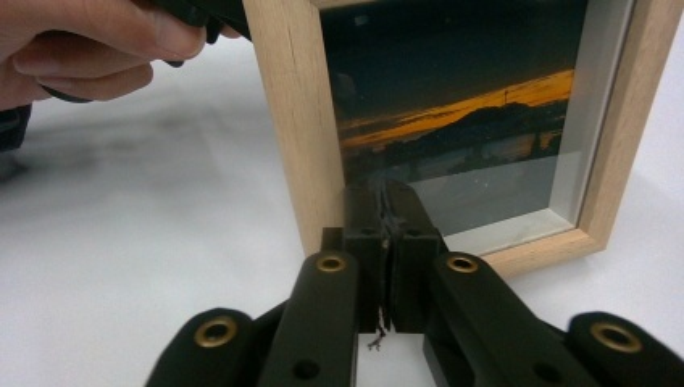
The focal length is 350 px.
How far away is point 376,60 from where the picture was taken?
0.100 meters

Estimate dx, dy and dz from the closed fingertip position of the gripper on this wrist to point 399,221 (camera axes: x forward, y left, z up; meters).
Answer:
(-0.032, -0.004, 0.000)

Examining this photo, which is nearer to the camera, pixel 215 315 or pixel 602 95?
pixel 215 315

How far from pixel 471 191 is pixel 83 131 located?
0.736 ft

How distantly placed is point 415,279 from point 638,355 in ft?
0.125

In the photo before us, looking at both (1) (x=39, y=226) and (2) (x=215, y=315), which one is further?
(1) (x=39, y=226)

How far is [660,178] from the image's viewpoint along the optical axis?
178 mm

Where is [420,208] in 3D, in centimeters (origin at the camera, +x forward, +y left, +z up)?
(8.7, -1.9, -0.4)

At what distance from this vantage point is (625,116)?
113mm

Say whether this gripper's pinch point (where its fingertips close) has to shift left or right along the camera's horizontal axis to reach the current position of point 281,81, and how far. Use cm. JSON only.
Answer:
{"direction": "left", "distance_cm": 2.4}

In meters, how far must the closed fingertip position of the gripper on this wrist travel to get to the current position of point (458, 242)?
0.043

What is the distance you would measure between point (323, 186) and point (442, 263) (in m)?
0.038

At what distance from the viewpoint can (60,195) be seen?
0.182m

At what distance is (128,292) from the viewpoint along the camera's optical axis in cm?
15.0

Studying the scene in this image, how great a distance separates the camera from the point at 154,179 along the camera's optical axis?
187 millimetres

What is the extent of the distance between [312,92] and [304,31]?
0.015m

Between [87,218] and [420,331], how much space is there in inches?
6.80

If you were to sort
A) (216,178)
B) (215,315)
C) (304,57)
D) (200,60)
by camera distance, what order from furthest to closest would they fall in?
1. (200,60)
2. (216,178)
3. (304,57)
4. (215,315)

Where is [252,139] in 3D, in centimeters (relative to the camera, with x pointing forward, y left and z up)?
(20.4, 5.2, 3.1)

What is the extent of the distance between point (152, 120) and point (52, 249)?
9.1cm

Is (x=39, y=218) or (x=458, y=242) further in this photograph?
(x=39, y=218)

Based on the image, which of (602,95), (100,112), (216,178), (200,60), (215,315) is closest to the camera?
(215,315)

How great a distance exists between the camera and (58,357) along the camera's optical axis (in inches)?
5.31

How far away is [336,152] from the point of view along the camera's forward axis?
10.6 centimetres

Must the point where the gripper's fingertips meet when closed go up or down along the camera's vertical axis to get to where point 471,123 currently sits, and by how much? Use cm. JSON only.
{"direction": "up", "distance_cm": 3.0}

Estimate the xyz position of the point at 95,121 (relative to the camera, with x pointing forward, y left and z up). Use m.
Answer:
(0.217, 0.153, 0.045)

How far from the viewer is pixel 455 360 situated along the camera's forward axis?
0.216 feet
